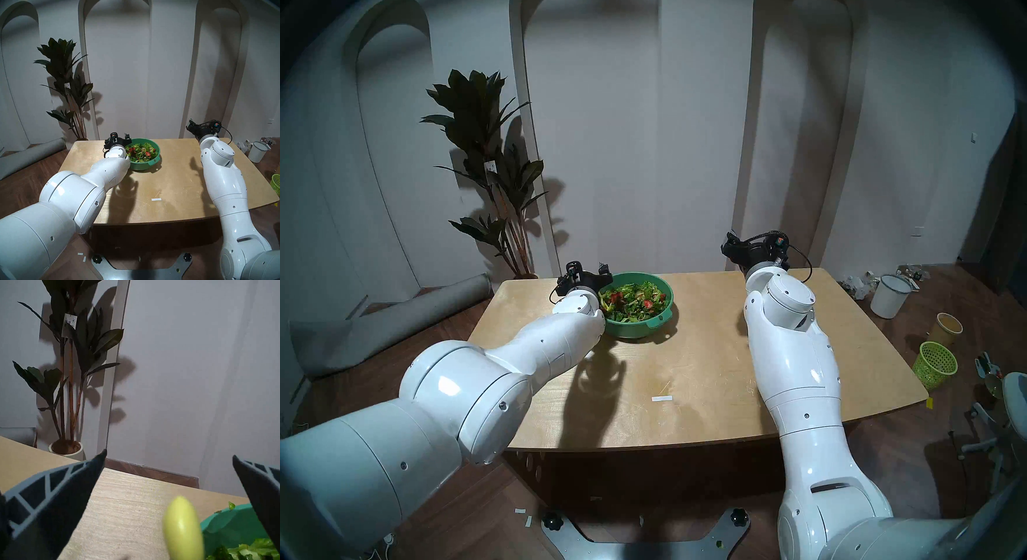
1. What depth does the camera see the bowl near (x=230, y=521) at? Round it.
15 centimetres
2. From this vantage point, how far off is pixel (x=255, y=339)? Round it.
98 centimetres
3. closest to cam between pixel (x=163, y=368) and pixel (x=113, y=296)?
Pixel (x=113, y=296)
